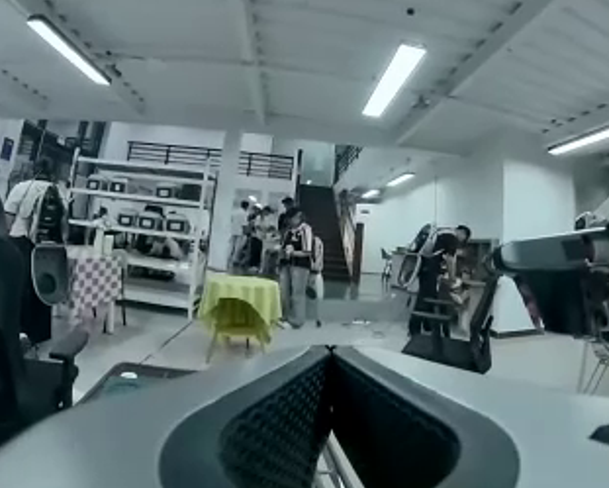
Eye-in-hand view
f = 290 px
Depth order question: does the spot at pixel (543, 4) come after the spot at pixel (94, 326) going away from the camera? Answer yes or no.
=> No
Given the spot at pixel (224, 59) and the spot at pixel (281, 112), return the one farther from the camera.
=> The spot at pixel (281, 112) lies farther out.
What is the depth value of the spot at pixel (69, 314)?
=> Somewhere near 211 cm.
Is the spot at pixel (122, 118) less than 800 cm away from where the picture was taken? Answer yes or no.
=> Yes
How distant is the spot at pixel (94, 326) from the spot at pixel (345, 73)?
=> Just about 372 cm.
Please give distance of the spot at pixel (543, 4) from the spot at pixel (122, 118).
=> About 536 cm apart.
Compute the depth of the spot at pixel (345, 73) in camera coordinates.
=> Maybe 277 cm.
